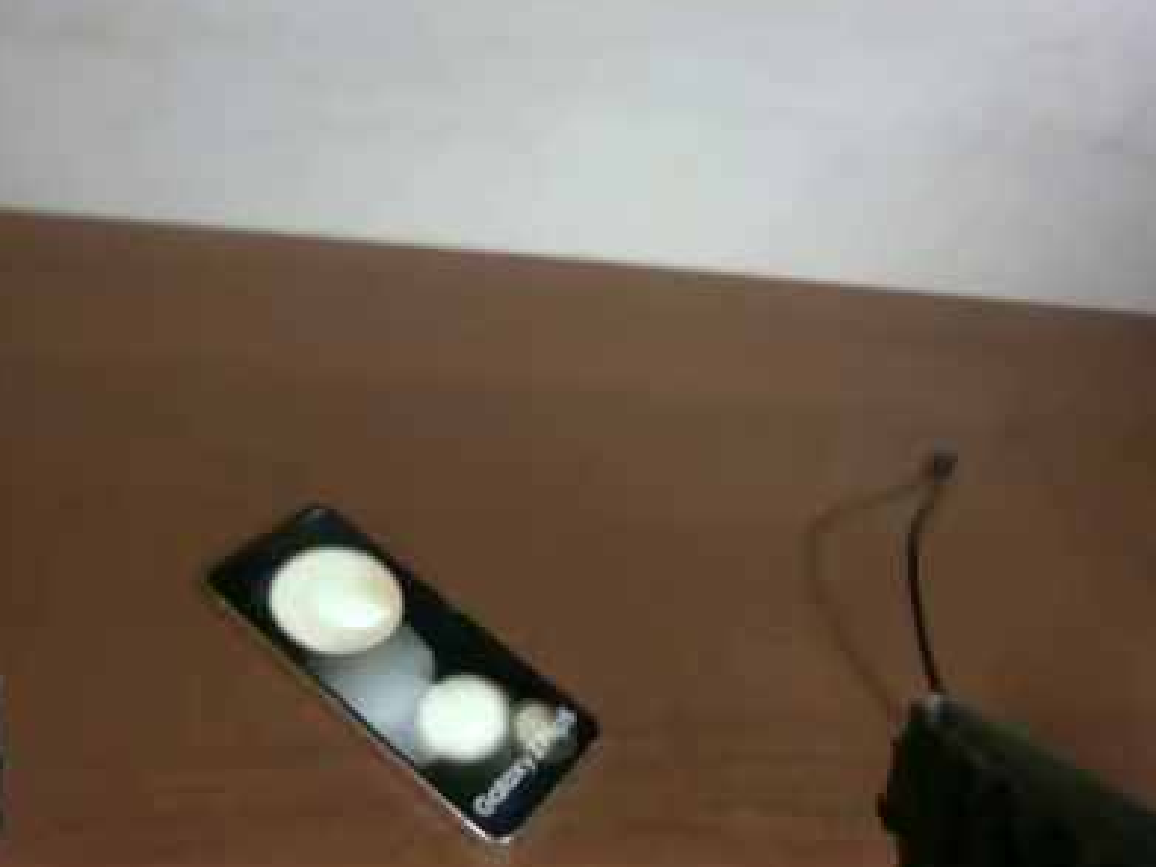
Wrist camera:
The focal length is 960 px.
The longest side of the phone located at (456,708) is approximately 17 centimeters.
